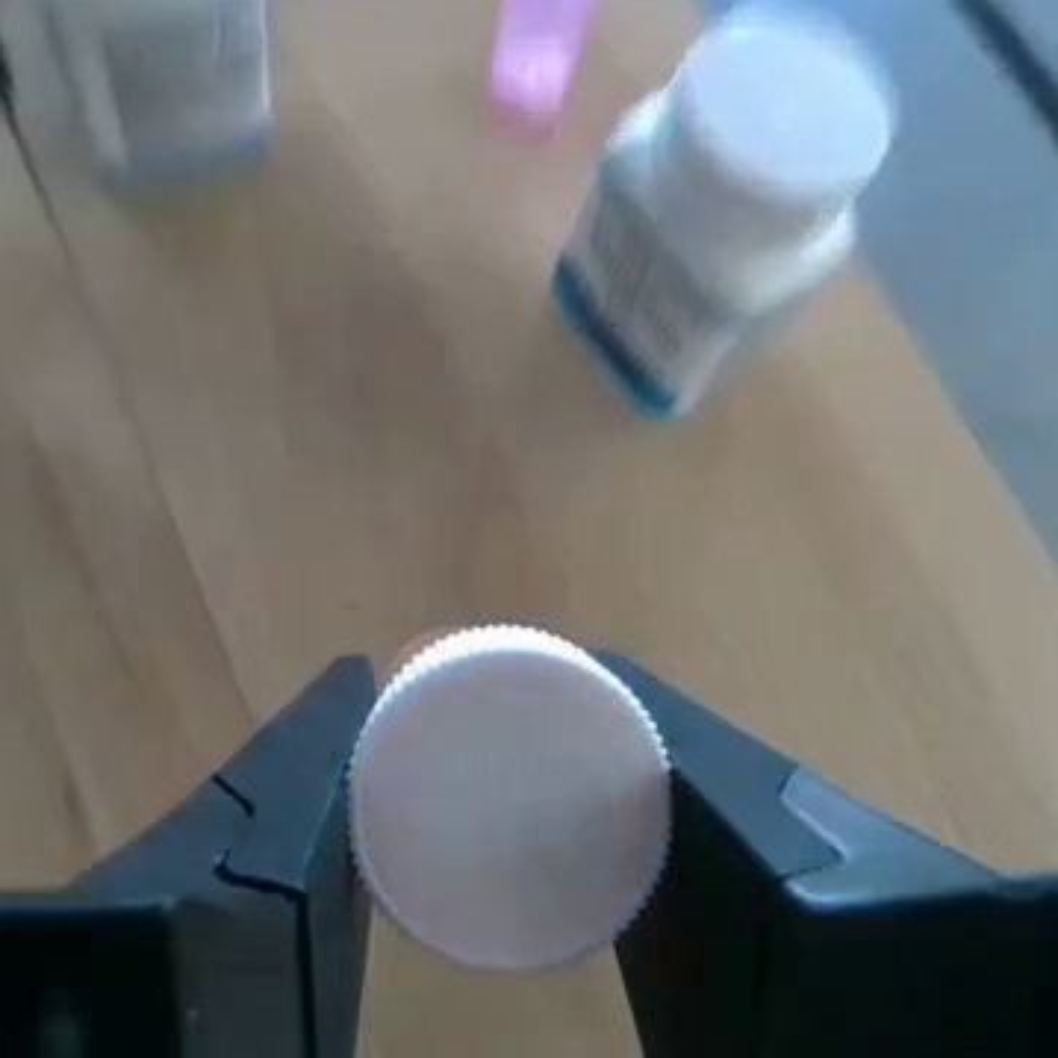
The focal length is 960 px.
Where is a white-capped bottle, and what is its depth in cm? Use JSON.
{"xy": [744, 154], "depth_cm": 16.7}
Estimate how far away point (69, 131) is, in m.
0.253
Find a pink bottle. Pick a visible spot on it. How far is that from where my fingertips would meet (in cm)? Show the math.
Where the fingertips would meet: pixel (483, 694), depth ≈ 10.9 cm
Pink bottle: pixel (534, 89), depth ≈ 25.3 cm
Ahead = object depth - fingertip depth = 25.3 - 10.9 = 14.4 cm
Right of the fingertips ≈ 2.8 cm
Down from the fingertips ≈ -13.5 cm
Distance = √(ahead² + right² + down²) = √(14.4² + 2.8² + (-13.5)²) = 19.9 cm
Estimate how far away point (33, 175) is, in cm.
25.1
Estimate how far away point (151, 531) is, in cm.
37.6
